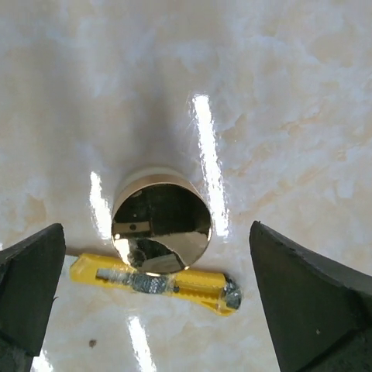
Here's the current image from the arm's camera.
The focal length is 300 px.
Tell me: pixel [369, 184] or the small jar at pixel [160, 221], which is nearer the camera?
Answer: the small jar at pixel [160, 221]
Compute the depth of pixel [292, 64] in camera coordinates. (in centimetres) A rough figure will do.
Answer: 20 cm
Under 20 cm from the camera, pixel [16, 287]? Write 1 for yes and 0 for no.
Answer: 1
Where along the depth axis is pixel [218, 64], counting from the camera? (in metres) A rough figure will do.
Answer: 0.19 m
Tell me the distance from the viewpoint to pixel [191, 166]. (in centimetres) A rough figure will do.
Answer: 21 cm
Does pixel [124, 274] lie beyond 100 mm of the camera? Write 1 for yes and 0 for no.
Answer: 1
